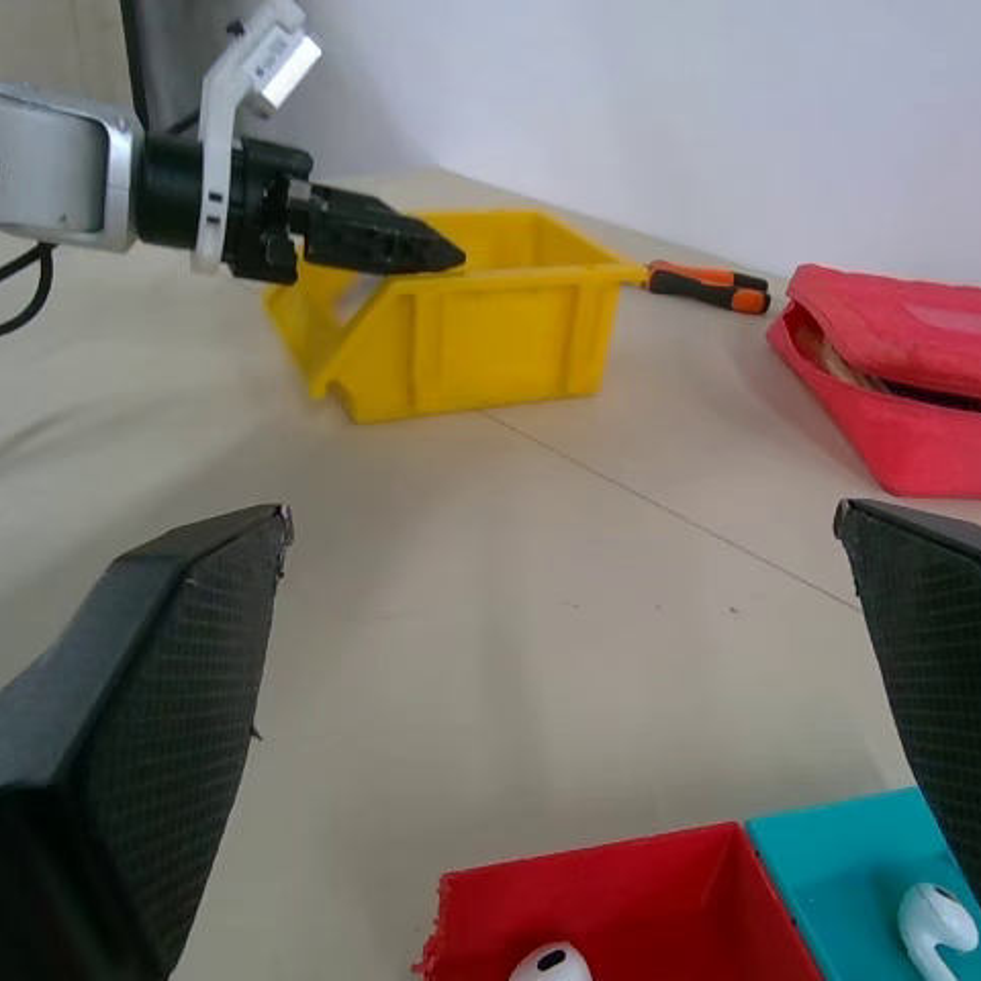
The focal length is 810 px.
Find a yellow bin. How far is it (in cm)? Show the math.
Position in the image: (507, 328)
Edge pixels: (280, 334), (619, 289)
Size in pixels = √((619 − 280)² + (334 − 289)²) = 342 px
True size ≈ 18.6 cm
Depth = focal length × true size ÷ size in pixels = 810 × 18.6 ÷ 342 = 44.1 cm
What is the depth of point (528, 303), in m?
0.421
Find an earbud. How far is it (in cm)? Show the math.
Position in the image: (935, 920)
Edge pixels: (905, 947), (969, 915)
Size in pixels = √((969 − 905)² + (947 − 915)²) = 72 px
True size ≈ 1.8 cm
Depth = focal length × true size ÷ size in pixels = 810 × 1.8 ÷ 72 = 20.2 cm
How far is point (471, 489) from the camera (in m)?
0.384
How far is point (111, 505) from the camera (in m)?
0.340
